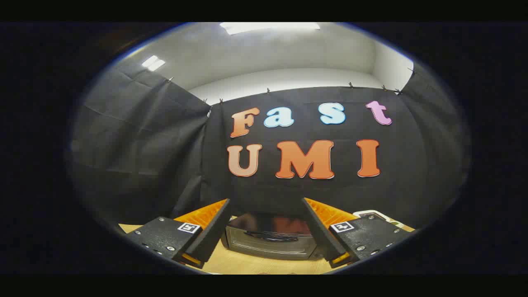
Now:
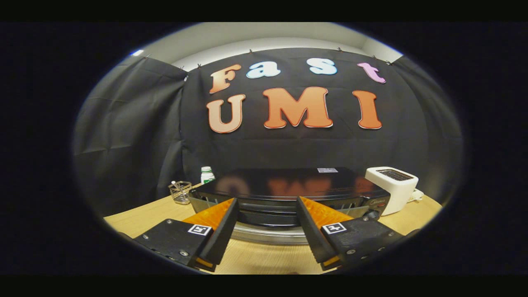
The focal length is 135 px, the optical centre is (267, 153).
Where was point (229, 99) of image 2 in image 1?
[248, 147]
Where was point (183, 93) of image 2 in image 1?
[206, 130]
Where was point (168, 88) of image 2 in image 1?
[192, 123]
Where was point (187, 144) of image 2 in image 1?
[206, 179]
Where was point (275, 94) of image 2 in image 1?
[287, 147]
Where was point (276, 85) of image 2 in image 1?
[289, 137]
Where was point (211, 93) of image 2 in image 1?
[232, 137]
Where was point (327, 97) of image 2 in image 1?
[332, 150]
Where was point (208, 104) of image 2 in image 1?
[228, 148]
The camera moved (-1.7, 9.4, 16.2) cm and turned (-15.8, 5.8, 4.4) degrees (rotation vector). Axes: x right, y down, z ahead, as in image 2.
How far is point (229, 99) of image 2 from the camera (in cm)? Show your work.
In image 1: (248, 147)
Lens distortion: too large to triangulate
Estimated depth ≈ 81.4 cm
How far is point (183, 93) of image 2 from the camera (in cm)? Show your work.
In image 1: (206, 130)
Lens distortion: too large to triangulate
Estimated depth ≈ 89.1 cm
